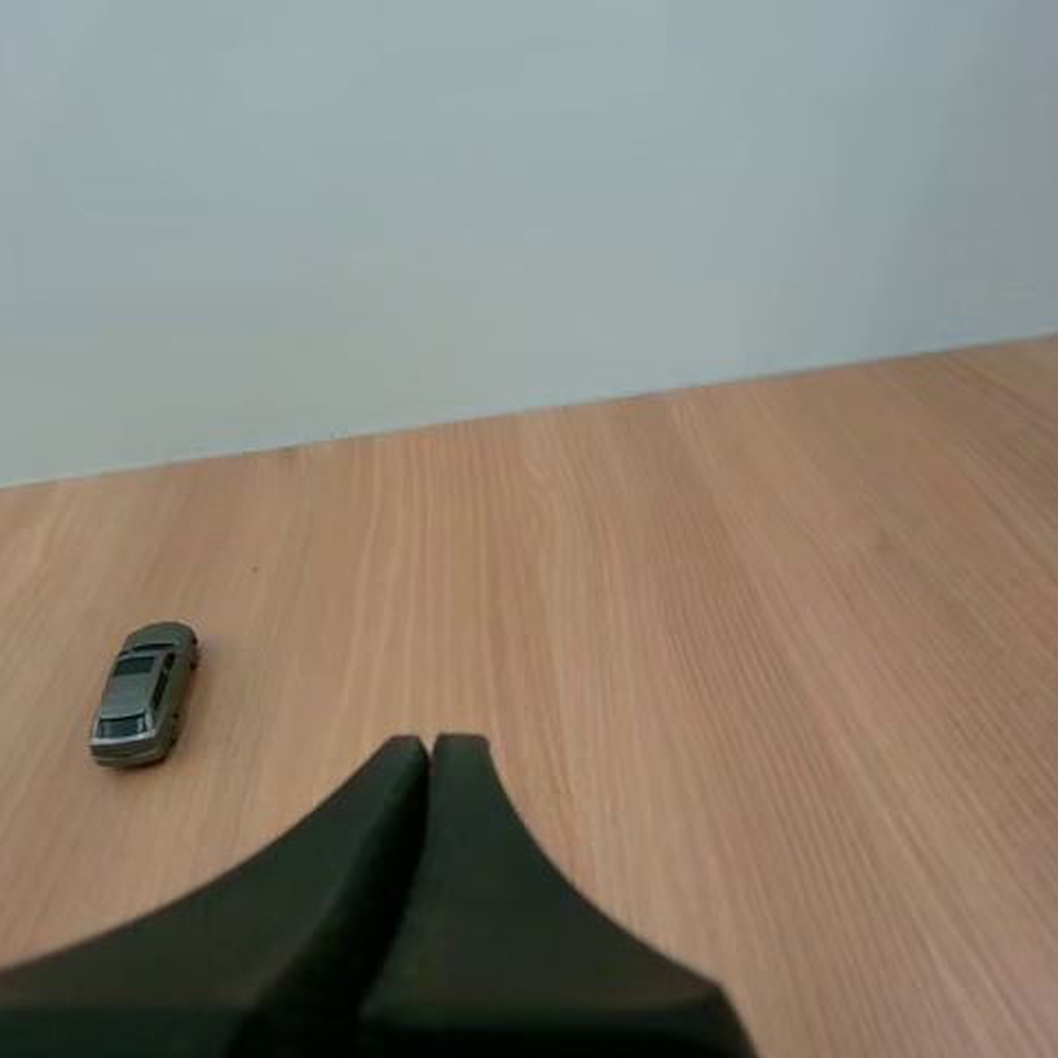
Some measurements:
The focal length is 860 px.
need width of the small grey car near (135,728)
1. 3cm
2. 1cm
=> 1
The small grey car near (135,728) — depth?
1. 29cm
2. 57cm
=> 1
